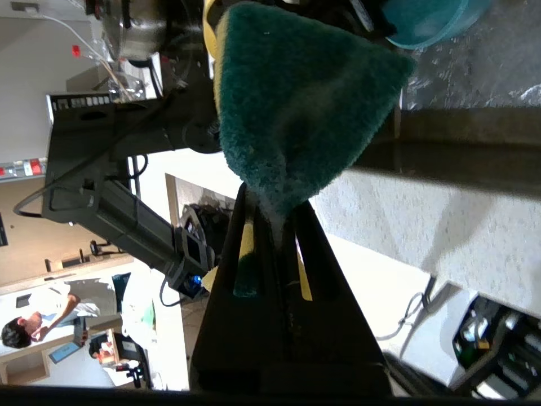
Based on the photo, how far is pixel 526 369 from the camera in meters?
0.92

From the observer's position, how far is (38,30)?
1.27 meters

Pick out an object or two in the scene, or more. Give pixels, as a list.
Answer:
- sponge (301,96)

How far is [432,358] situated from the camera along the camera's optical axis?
115.8cm

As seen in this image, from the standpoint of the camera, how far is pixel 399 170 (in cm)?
45.0

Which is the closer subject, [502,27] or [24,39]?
[502,27]

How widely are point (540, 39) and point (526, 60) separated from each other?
24 mm

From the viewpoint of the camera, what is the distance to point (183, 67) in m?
0.84

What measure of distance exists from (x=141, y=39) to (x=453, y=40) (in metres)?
0.64

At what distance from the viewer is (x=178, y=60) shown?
0.84 meters

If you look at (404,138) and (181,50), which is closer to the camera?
(404,138)

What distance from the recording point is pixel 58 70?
4.331 ft

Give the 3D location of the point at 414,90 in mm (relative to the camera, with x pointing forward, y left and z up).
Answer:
(605, -228, 180)

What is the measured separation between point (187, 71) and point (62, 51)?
2.709 ft

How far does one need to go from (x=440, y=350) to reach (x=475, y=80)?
0.88 metres

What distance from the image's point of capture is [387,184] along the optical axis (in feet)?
1.42

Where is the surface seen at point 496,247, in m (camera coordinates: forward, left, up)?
(0.349, -0.204, -0.040)

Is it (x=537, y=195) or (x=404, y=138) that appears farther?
(x=404, y=138)
